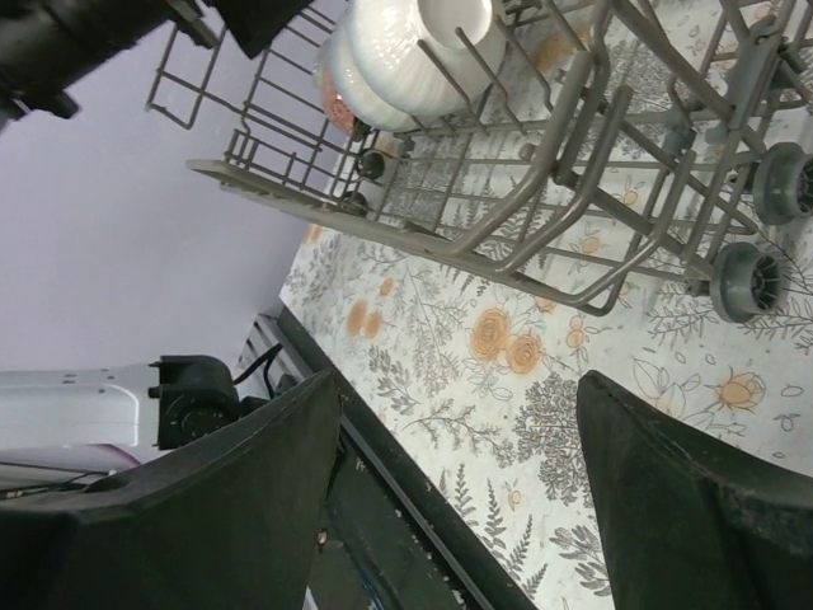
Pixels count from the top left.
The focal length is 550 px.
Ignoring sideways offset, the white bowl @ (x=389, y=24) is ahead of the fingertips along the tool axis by 0.291m.
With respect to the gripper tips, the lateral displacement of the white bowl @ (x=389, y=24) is 0.046m to the left.
